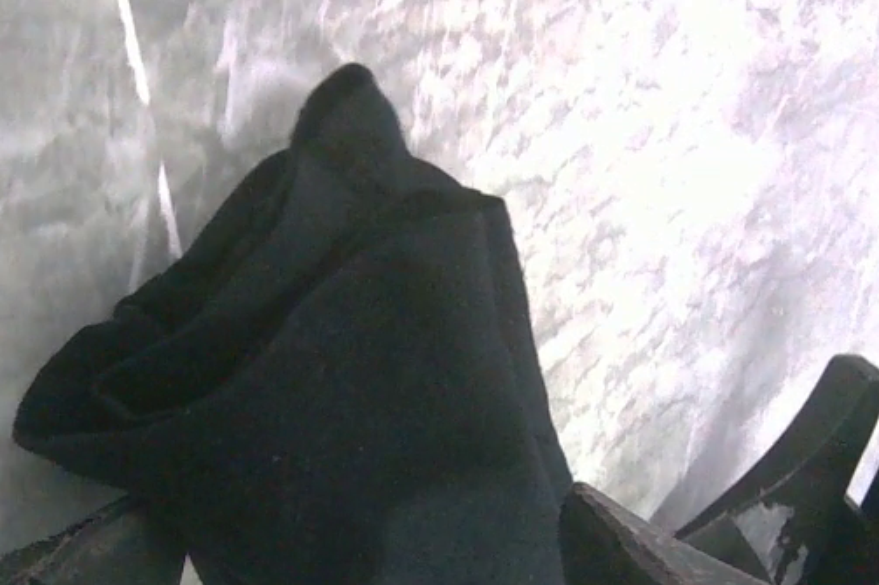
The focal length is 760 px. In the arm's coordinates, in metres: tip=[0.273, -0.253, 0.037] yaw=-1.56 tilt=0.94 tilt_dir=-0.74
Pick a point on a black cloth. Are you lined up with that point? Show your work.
Black cloth: pixel (303, 397)
Where the gripper would land, going straight down: (342, 481)
Gap right in the image ~ -0.009 m
Gap up in the image ~ 0.019 m
Image right, in the arm's axes = (cos(yaw), sin(yaw)) = (cos(-1.56), sin(-1.56)) = (0.011, -1.000)
Image up, in the arm's axes = (-sin(yaw), cos(yaw)) = (1.000, 0.011)
Move = gap right * image right + gap up * image up = -0.009 * (0.011, -1.000) + 0.019 * (1.000, 0.011) = (0.019, 0.009) m
Target = tip + move = (0.273, -0.253) + (0.019, 0.009) = (0.292, -0.244) m
Distance to move = sqrt(0.019**2 + 0.009**2) = 0.021 m
Lined up (within 0.02 m)? 0.021 >= 0.02, so no
